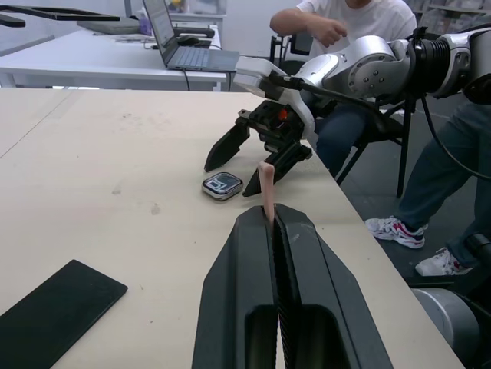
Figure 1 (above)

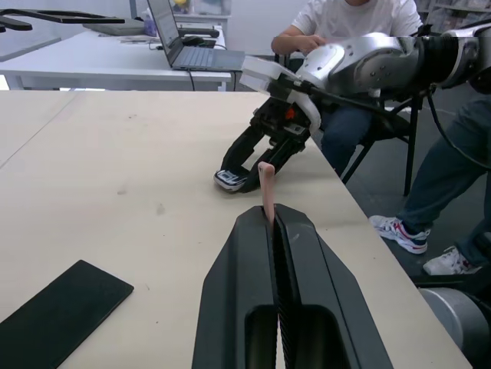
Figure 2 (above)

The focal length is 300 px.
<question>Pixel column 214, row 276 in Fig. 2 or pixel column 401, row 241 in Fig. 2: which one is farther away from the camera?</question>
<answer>Pixel column 401, row 241 in Fig. 2</answer>
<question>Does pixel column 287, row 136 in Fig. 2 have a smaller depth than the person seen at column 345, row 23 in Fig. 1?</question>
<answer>Yes</answer>
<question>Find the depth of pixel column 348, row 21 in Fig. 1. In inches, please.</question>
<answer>Approx. 39.2 inches</answer>
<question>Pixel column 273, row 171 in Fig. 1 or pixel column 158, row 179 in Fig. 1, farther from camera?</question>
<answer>Pixel column 158, row 179 in Fig. 1</answer>
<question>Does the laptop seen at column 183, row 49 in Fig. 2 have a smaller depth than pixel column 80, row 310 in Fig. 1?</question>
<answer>No</answer>
